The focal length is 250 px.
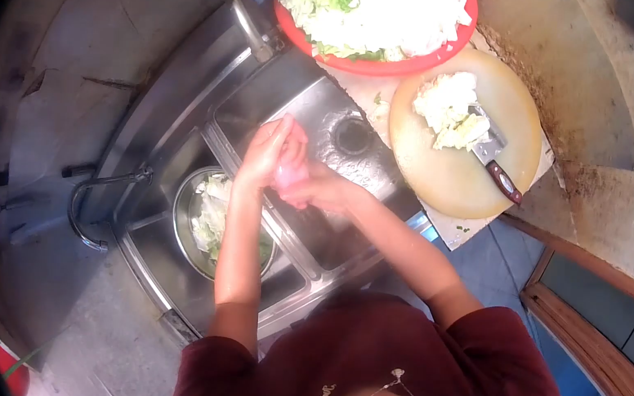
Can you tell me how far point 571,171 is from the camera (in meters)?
0.334

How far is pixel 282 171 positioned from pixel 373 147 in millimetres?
478

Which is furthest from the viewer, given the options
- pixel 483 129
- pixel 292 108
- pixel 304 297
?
pixel 292 108

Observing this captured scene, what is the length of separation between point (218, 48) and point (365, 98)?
330 millimetres

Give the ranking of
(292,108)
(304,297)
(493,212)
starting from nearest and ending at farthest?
(493,212), (304,297), (292,108)

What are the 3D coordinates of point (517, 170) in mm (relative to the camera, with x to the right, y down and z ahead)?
(400, -54, 383)

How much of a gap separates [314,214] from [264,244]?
8.07 inches

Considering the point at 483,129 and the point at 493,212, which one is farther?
the point at 493,212

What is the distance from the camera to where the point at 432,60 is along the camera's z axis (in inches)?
11.83

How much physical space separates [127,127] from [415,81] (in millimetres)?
639

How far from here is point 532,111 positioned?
35.8cm

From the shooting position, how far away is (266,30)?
39.9cm

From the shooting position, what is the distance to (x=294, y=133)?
0.320m

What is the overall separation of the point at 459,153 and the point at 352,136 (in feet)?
1.317

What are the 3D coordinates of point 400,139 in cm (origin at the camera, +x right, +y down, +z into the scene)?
(14.9, -10.4, 42.4)

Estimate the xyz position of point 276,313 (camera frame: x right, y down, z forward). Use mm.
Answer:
(-107, 293, 586)

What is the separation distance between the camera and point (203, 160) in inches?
28.25

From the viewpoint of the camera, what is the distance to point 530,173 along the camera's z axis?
383mm

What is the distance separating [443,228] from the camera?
1.490 ft

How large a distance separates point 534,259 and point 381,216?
1.512 meters

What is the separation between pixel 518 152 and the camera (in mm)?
378

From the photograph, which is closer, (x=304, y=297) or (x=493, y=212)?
(x=493, y=212)
